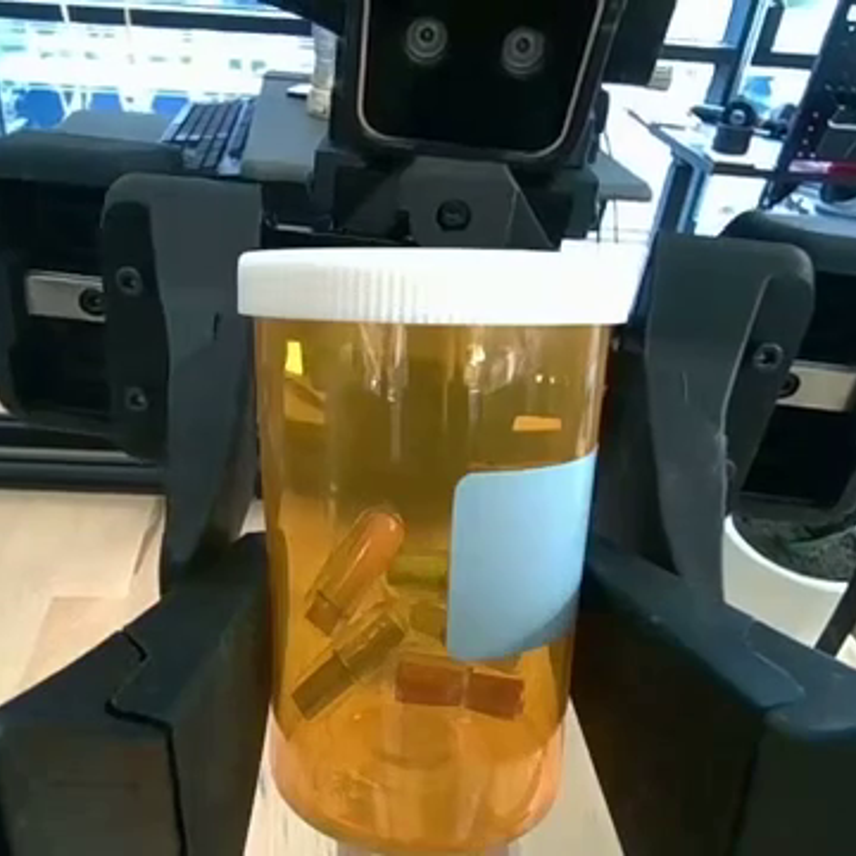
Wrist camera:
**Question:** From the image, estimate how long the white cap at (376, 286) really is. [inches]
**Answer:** 1.5 inches

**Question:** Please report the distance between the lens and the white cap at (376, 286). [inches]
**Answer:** 3.0 inches

